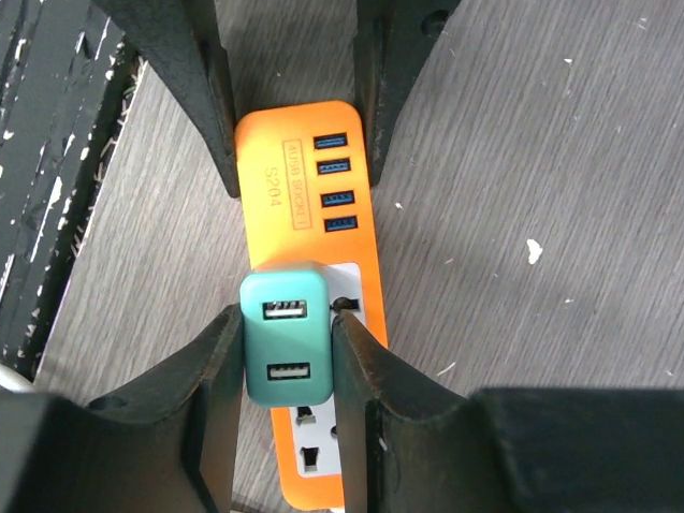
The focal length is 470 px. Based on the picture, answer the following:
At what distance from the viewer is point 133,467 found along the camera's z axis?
50 millimetres

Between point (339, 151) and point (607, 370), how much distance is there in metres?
0.155

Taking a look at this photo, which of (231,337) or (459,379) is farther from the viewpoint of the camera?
(459,379)

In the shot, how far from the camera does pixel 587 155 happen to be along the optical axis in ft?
0.695

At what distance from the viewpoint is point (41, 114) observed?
0.195m

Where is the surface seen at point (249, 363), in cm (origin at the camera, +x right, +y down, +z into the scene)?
(-2.7, 3.0, 13.0)

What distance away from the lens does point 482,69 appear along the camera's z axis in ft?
0.679

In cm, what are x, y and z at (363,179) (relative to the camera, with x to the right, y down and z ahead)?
(0.8, -2.9, 17.5)

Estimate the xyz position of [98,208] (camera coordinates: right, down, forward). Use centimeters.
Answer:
(-11.0, -2.2, 20.0)

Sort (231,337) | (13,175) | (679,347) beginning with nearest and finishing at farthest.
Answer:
(231,337) < (13,175) < (679,347)

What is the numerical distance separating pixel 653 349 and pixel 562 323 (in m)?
0.042

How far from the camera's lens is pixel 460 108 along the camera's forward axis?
207 mm

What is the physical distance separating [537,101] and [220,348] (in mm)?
177

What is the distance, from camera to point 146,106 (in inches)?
7.82

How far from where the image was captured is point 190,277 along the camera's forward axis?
0.669ft

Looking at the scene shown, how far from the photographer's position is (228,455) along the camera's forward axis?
0.344ft

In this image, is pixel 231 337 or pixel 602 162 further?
pixel 602 162

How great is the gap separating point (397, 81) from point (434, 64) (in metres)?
0.064

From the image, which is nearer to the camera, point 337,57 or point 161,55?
point 161,55

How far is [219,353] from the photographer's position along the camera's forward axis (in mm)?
101

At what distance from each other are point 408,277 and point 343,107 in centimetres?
7.9

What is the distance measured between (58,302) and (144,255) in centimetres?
4.7

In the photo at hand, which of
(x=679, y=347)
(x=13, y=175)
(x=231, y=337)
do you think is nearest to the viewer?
(x=231, y=337)
